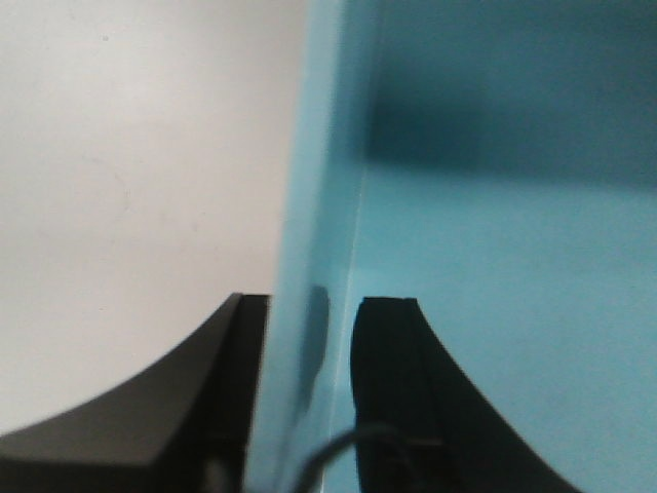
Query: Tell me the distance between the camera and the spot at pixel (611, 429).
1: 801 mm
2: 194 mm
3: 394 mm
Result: 2
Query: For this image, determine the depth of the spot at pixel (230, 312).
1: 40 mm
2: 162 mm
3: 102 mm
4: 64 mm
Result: 3
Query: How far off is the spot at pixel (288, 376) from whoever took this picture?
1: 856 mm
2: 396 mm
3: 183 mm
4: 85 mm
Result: 4
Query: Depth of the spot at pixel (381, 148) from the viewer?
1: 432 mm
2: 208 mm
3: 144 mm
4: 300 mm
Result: 2
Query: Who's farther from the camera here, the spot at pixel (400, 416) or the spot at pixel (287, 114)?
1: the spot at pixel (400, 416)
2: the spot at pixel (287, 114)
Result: 2
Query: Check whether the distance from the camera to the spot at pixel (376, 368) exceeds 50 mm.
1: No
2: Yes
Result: 2
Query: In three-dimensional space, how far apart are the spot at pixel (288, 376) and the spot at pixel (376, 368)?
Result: 15 mm.
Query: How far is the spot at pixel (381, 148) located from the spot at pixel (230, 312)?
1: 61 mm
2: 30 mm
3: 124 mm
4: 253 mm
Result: 3
